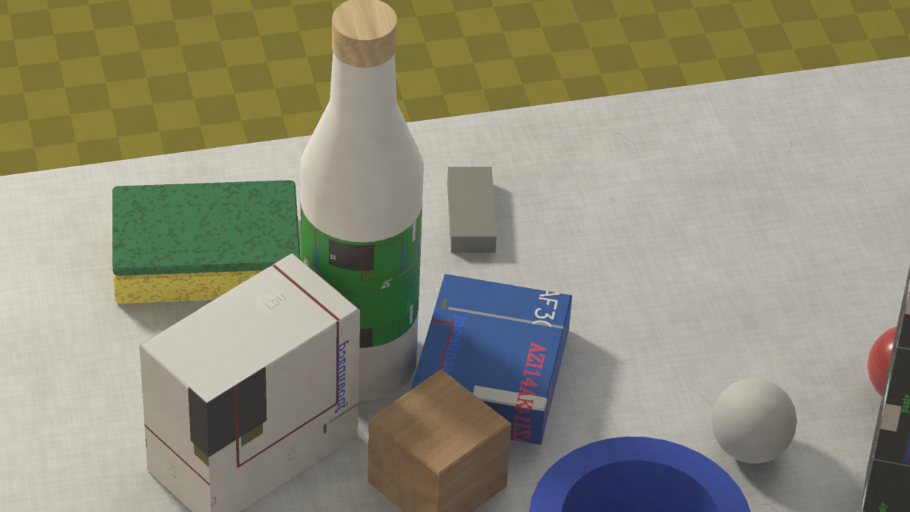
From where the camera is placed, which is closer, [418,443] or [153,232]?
[418,443]

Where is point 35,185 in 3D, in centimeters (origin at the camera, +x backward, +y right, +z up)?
(-155.3, -23.1, 3.9)

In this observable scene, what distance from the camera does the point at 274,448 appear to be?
1383mm

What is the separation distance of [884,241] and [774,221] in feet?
0.20

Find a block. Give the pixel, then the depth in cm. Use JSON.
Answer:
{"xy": [439, 449], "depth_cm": 136.3}

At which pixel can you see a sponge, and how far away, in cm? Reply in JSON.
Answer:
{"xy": [198, 237], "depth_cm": 148.9}

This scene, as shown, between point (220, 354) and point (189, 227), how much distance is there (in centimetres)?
16.7

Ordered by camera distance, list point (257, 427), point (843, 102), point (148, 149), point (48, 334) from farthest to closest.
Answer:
point (148, 149) > point (843, 102) > point (48, 334) > point (257, 427)

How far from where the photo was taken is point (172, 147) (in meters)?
2.79

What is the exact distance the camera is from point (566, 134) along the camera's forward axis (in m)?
1.60

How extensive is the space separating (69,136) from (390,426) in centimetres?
148.6

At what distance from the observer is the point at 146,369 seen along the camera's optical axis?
1.35m

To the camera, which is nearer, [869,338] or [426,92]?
[869,338]

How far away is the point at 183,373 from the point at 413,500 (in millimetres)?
135

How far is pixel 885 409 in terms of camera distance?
4.320 feet

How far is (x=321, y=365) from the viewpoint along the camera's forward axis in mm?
1371

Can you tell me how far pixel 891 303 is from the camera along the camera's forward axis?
1.51m

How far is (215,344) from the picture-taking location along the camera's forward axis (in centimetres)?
134.6

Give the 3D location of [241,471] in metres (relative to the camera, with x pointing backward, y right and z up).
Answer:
(-1.374, -0.104, -0.105)
